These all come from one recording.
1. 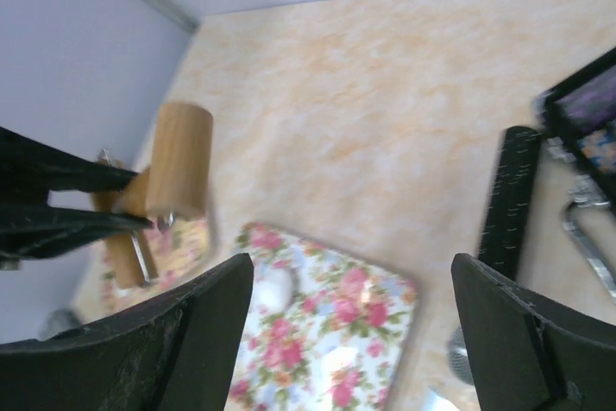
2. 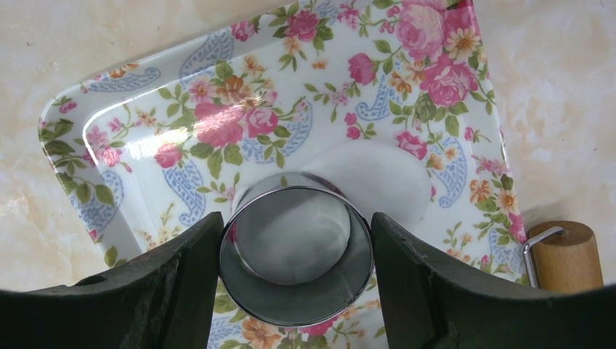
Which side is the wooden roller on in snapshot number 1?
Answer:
Left
